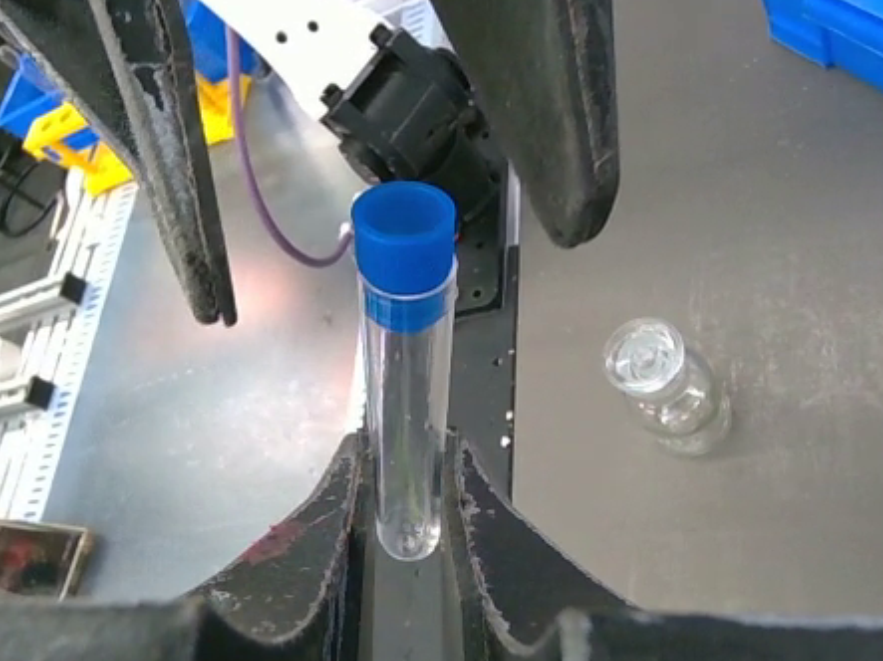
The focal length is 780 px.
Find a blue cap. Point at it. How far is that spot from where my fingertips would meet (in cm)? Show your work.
Where the fingertips would meet: at (414, 453), depth ≈ 14.9 cm
Blue cap: at (405, 220), depth ≈ 9.0 cm
Ahead = object depth - fingertip depth = 9.0 - 14.9 = -5.9 cm
Right of the fingertips ≈ 0.0 cm
Down from the fingertips ≈ -3.5 cm
Distance = √(ahead² + right² + down²) = √((-5.9)² + 0.0² + (-3.5)²) = 6.9 cm
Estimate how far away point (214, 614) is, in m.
0.034
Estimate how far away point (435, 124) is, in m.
0.483
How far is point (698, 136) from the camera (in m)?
0.504
